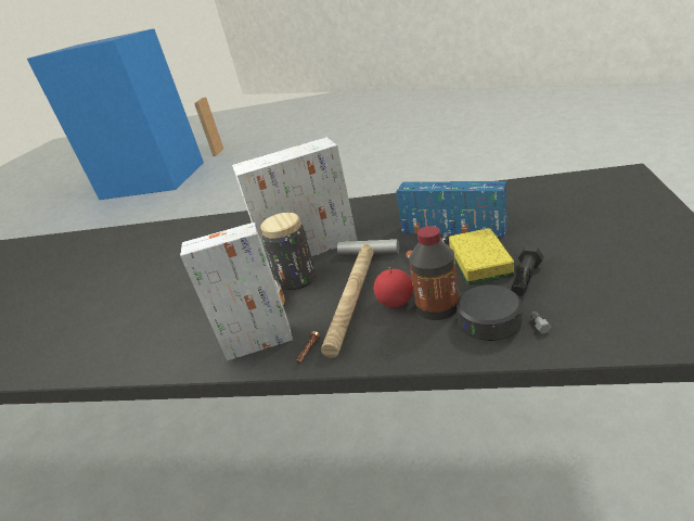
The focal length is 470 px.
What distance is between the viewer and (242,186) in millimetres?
799

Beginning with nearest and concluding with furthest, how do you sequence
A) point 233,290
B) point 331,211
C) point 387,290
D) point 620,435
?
point 233,290 < point 387,290 < point 331,211 < point 620,435

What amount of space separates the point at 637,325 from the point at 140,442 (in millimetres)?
1377

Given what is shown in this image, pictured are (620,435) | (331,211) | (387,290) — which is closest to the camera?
(387,290)

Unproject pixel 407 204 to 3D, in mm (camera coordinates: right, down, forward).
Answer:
(111, -103, 873)

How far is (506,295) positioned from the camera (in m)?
0.64

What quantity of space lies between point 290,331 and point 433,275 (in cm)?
22.6

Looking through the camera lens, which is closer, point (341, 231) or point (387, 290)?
point (387, 290)

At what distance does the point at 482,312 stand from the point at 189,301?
516 millimetres

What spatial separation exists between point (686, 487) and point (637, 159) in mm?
1833

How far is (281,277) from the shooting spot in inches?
31.63

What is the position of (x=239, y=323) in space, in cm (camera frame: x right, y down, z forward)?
(-15.2, 8.9, 66.9)

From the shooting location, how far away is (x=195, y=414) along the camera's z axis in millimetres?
1489

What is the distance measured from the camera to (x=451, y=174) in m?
2.65

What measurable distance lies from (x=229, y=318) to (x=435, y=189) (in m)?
0.42

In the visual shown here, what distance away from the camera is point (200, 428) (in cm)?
143.6

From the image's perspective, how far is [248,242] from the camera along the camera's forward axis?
2.014 ft

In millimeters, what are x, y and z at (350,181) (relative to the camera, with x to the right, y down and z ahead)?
(23, -472, 2844)

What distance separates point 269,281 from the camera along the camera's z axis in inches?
25.53

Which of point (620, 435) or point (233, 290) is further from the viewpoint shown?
point (620, 435)

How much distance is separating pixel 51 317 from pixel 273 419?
0.71m

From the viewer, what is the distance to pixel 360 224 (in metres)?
0.98
